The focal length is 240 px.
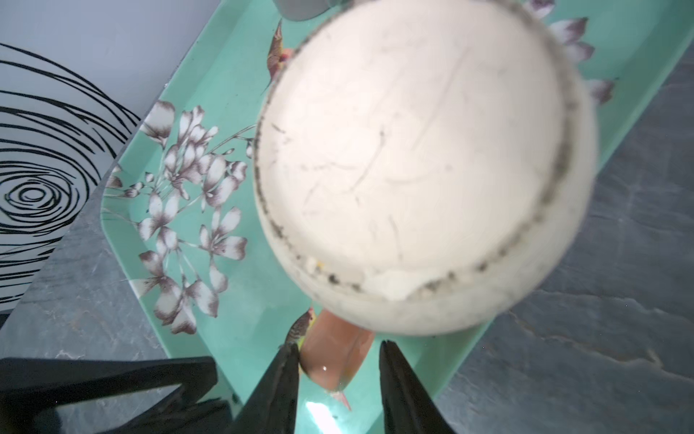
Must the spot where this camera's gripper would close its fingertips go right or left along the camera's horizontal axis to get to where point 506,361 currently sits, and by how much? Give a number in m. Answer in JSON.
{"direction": "right", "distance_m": 0.080}

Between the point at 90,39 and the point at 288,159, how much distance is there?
1.192ft

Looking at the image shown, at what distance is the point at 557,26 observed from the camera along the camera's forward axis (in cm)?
13.2

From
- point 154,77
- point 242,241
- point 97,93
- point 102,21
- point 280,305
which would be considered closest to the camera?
point 280,305

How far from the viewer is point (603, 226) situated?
0.365 ft

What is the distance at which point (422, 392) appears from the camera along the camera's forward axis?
67 millimetres

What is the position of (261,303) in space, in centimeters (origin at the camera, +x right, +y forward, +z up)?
(-5.2, 16.2, -5.5)

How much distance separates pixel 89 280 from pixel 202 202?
162 millimetres

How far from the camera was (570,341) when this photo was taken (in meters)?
0.107

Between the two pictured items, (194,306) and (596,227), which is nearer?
(596,227)

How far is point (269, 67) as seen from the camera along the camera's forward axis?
0.206m

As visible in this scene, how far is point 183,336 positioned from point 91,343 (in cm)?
13.2

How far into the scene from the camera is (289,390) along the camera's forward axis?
7.6 cm

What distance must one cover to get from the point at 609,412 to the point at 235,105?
28.4cm

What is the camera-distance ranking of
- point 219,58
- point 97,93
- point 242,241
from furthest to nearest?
point 97,93 > point 219,58 > point 242,241

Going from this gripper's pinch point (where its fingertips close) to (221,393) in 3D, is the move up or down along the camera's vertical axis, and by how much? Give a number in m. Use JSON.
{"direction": "down", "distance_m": 0.056}

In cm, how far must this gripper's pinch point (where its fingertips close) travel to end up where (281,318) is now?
7.2

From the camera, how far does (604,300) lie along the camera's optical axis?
0.348ft

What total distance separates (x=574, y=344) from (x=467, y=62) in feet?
0.416

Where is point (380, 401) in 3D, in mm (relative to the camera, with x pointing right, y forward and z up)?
(21, 126, -91)

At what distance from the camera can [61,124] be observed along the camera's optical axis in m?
0.281

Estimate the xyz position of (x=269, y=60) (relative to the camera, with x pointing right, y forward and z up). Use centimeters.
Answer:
(-6.0, 20.7, 12.4)

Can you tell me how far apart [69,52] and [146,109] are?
0.265 ft

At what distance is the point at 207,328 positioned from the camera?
17.5cm

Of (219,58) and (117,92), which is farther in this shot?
(117,92)

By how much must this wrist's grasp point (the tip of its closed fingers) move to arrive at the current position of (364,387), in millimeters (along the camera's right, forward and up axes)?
(14, 35, -36)

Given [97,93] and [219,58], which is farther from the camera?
[97,93]
